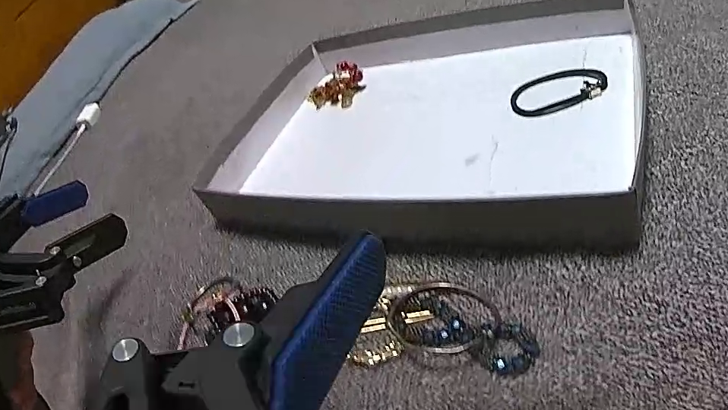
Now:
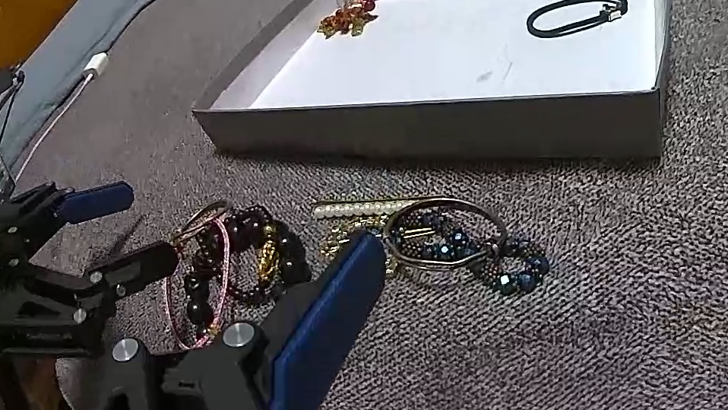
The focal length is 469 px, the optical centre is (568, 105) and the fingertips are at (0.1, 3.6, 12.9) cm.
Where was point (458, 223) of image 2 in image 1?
[455, 308]
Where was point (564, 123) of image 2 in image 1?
[548, 219]
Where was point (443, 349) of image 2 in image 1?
out of view
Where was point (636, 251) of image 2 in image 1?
[618, 335]
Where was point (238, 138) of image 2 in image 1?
[239, 215]
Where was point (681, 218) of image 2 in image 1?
[658, 303]
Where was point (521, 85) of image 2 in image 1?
[507, 171]
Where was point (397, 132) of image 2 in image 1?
[393, 221]
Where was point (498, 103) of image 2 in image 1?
[487, 202]
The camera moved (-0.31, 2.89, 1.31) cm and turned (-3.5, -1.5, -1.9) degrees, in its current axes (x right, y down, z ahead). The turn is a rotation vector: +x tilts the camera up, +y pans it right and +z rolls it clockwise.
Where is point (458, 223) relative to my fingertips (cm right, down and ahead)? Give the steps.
Same point in image 1: (455, 308)
Lens distortion: too large to triangulate
Estimated depth ~ 18.9 cm
Right of the camera ~ -4.6 cm
Down from the camera ~ 4.9 cm
From the fingertips = (right, down, depth) - fingertips = (-4.6, 4.9, 18.9) - (0.1, 3.6, 12.9) = (-4.7, 1.3, 6.0) cm
Would closing now pinch that exact spot? no
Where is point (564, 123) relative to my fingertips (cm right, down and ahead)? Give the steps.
Same point in image 1: (548, 219)
Lens distortion: small
Corrected for the turn = (548, 219) rotated by (3.5, 1.5, 1.9) degrees = (557, 188)
Parallax in y = 188 - 123 = 65 px
Pixels from centre = 188 - 105 = 83 px
Depth = (focal length * move down - pixels from centre * move ahead) / parallax = (469 * 2.89 - 83 * 1.31) / 65 = (1355.41 - 108.73) / 65 = 1246.68 / 65 = 19.2 cm
Right of the camera = (x - centre x) * depth / focal length = (564 - 568) * 19.2 / 469 = -0.2 cm
Down from the camera = (y - centre y) * depth / focal length = (123 - 105) * 19.2 / 469 = 0.7 cm
From the fingertips = (right, down, depth) - fingertips = (-0.2, 0.7, 19.2) - (0.1, 3.6, 12.9) = (-0.3, -2.9, 6.3) cm
Would closing now pinch that exact spot? no
